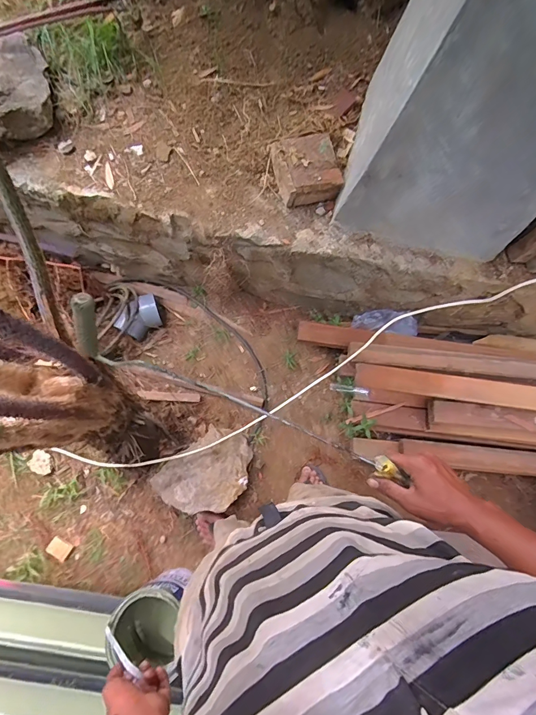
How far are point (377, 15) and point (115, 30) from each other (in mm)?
763

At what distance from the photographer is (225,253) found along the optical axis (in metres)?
1.125

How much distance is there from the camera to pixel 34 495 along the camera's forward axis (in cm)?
129.9

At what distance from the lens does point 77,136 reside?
3.639 ft

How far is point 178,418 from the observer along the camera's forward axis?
4.382 ft

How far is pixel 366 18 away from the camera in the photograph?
45.42 inches

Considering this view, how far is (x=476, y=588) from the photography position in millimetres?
243

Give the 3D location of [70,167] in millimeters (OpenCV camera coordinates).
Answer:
(-552, -533, 1084)

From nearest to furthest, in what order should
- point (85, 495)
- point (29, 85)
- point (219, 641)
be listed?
point (219, 641)
point (29, 85)
point (85, 495)

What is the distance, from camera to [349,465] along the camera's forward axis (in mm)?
1374

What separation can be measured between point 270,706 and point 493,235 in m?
1.113

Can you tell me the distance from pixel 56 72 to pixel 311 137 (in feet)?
2.410

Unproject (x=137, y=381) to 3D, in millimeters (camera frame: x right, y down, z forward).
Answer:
(-458, 85, 1361)

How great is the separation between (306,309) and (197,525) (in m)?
0.841

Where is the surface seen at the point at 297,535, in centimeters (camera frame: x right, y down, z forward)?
(3.1, 18.5, 40.1)

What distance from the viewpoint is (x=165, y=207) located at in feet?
3.571

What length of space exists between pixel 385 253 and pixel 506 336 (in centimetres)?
62.8

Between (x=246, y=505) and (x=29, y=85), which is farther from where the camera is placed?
(x=246, y=505)

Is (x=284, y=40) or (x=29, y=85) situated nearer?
(x=29, y=85)

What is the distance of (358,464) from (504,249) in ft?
2.671

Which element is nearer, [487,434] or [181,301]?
[487,434]

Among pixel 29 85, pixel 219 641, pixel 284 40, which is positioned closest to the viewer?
pixel 219 641

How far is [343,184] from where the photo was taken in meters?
1.064
